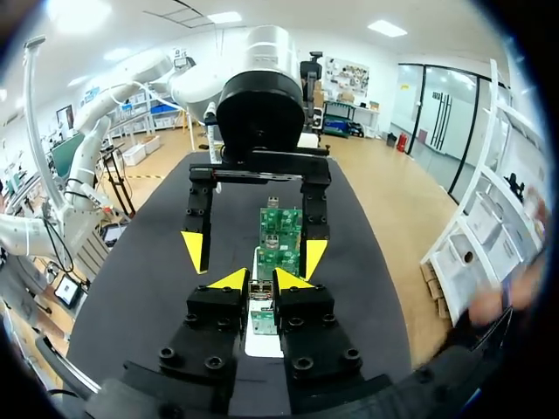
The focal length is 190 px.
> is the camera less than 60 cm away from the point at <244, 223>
yes
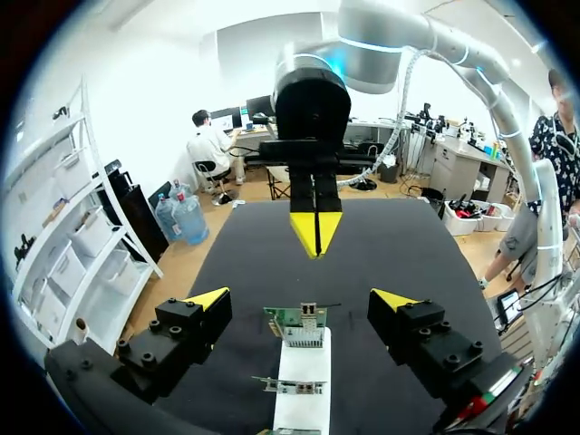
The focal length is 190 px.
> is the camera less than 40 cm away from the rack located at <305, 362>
yes
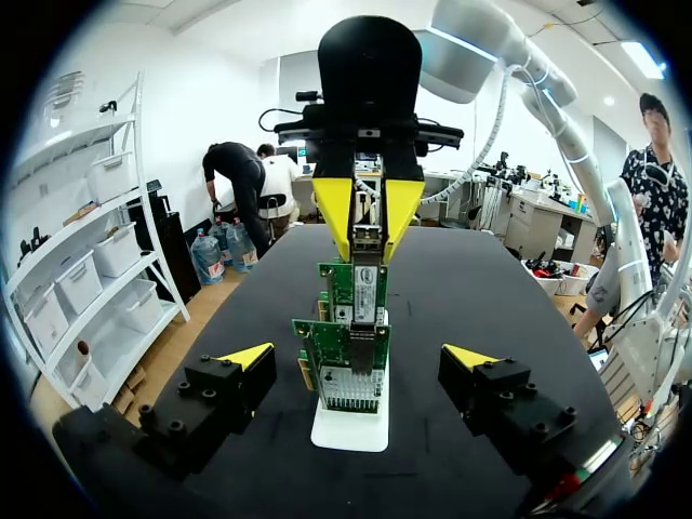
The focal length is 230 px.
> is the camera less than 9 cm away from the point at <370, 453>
no
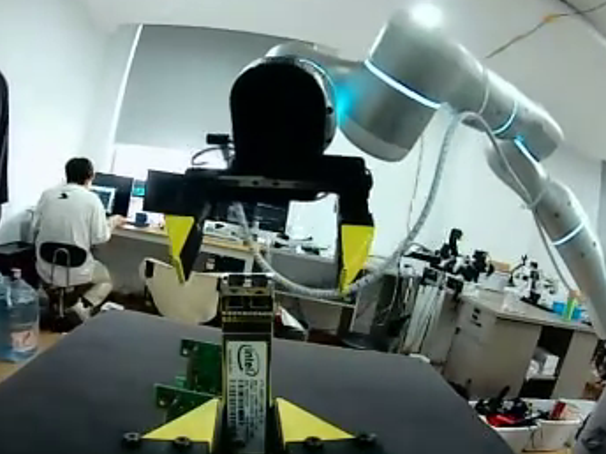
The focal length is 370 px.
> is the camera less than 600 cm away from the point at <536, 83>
yes
